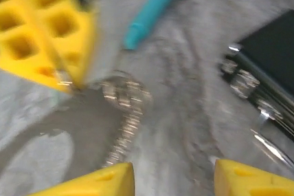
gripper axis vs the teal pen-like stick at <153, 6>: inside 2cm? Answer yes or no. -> no
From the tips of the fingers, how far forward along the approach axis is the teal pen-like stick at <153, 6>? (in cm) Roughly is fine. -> 39cm
